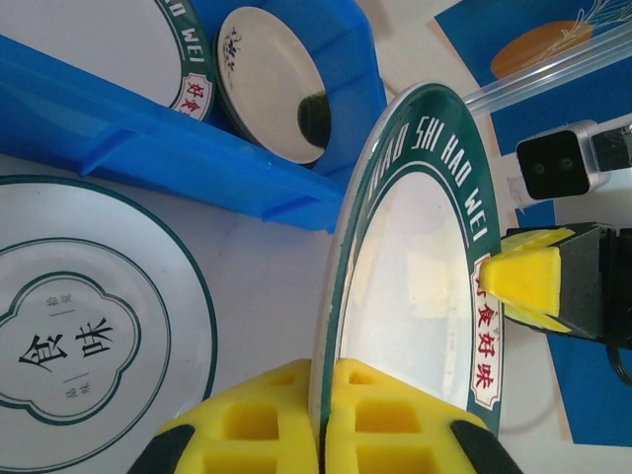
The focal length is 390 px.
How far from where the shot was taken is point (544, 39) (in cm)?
65.6

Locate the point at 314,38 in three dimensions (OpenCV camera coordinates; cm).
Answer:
(-0.2, -22.3, 43.4)

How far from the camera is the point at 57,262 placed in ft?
0.689

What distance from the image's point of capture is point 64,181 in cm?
21.1

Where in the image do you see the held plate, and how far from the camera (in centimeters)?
[415,268], 16.1 centimeters

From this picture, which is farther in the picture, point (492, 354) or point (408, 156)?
point (492, 354)

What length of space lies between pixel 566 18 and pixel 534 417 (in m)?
0.670

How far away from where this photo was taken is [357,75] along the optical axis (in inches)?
16.49

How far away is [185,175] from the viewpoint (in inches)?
9.65

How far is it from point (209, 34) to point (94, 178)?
188 millimetres

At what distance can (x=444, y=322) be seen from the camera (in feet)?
0.607

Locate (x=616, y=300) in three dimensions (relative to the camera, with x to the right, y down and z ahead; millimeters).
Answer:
(164, 35, 210)

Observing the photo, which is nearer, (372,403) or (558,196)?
(372,403)

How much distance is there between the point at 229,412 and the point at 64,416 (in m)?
0.180

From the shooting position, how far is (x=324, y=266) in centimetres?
41.6

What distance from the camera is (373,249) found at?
13.3cm

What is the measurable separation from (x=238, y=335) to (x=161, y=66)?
21.0 cm
